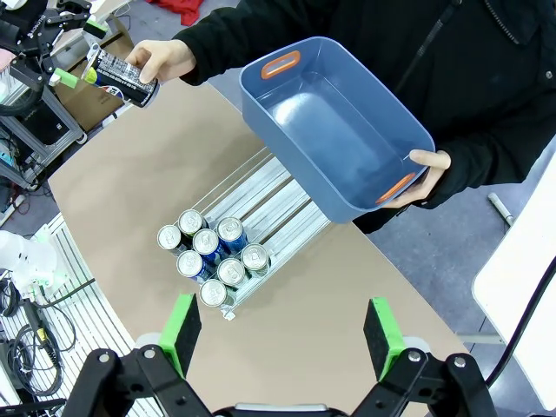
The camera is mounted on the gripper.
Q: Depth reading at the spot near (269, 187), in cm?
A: 77.5 cm
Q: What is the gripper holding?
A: The gripper isn't holding anything.
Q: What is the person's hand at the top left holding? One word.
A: Can
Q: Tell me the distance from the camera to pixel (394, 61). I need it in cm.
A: 52.0 cm
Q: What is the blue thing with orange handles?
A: It is an empty plastic bin.
